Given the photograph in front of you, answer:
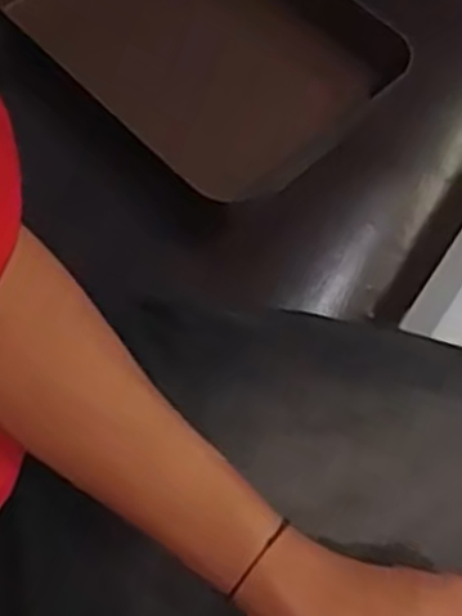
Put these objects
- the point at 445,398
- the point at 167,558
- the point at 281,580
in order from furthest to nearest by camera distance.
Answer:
the point at 445,398, the point at 167,558, the point at 281,580

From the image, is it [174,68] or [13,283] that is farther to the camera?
[174,68]

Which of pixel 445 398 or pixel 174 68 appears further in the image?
pixel 174 68

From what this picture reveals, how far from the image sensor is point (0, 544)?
1.325 feet

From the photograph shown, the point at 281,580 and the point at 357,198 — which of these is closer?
the point at 281,580

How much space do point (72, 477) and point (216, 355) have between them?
0.095 meters

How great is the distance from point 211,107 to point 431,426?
0.903 ft

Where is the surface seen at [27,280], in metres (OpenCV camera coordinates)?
(-0.089, -0.012, 0.392)

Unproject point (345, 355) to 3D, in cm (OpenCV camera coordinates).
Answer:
(6.0, 2.4, 47.9)

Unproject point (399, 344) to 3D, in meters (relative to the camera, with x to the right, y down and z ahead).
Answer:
(0.092, 0.019, 0.502)

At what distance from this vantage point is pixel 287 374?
45.4 centimetres

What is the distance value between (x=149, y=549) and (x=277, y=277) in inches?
8.40

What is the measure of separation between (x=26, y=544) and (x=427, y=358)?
0.229 meters

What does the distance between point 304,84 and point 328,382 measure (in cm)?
24.7

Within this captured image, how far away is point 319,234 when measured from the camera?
580 mm

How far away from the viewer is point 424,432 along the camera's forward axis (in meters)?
0.453

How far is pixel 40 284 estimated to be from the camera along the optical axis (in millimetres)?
395

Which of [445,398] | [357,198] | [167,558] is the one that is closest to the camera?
[167,558]

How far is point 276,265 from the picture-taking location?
1.899 feet

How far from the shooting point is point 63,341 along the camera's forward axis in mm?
387

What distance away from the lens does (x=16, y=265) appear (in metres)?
0.391

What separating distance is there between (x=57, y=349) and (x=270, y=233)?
231 mm

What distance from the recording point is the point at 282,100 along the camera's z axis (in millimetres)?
611
